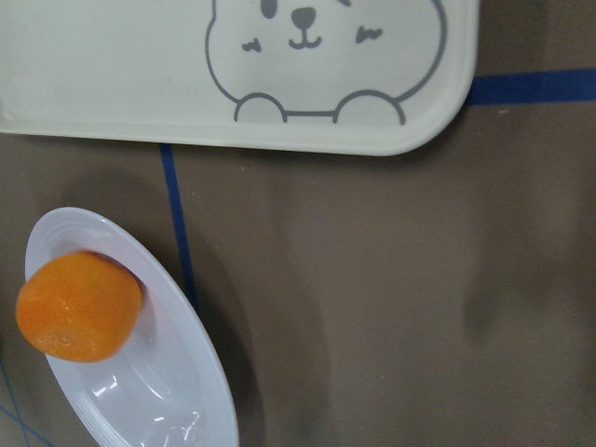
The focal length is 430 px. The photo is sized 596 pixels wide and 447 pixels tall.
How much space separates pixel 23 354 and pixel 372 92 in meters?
0.518

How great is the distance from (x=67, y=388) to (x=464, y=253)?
0.345 m

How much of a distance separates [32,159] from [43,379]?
0.905 ft

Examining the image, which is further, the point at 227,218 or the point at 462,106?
the point at 227,218

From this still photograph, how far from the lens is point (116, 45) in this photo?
0.248 meters

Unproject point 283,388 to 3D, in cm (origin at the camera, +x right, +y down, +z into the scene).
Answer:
(-0.9, 10.0, 25.8)

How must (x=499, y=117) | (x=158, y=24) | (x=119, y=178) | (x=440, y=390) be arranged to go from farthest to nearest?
(x=119, y=178), (x=158, y=24), (x=440, y=390), (x=499, y=117)

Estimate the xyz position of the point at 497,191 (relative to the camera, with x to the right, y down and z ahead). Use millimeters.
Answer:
(74, -11, 159)

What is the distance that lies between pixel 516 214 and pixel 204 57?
16.0 centimetres

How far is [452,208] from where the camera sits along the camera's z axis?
17.0cm

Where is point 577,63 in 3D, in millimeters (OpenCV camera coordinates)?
(88, -50, 135)

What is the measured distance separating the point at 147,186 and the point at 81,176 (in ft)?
0.247

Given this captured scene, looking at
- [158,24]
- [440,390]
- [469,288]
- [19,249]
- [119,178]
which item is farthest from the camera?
[19,249]

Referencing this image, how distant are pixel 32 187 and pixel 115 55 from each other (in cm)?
17.6

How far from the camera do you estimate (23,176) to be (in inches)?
14.38

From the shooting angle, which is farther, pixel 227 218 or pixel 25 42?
pixel 25 42

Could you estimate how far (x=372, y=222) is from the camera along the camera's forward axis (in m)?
0.192

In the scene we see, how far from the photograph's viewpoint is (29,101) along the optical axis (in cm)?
31.9

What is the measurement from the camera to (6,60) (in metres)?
0.321

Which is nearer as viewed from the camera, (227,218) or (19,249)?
(227,218)

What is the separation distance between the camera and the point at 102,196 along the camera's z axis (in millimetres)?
307

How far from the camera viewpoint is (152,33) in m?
0.229

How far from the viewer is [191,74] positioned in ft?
0.731
